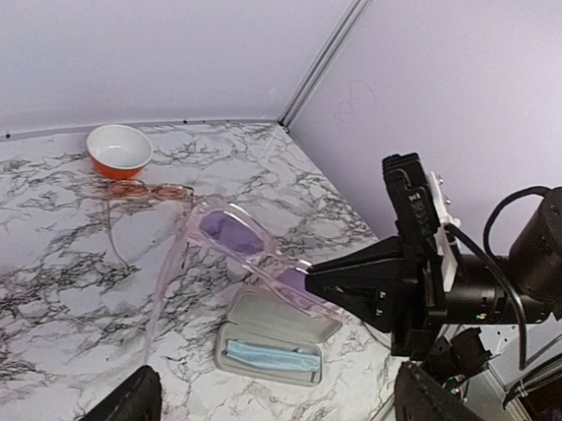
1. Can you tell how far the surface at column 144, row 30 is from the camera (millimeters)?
Close to 519 millimeters.
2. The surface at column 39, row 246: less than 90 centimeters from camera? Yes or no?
yes
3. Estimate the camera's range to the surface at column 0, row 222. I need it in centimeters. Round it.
Close to 36 centimeters.
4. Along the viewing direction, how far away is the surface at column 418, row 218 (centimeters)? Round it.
Its depth is about 19 centimeters.
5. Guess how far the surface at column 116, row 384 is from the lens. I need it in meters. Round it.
Roughly 0.32 meters from the viewpoint.
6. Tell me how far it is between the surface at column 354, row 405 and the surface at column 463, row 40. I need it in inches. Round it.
Roughly 31 inches in a straight line.
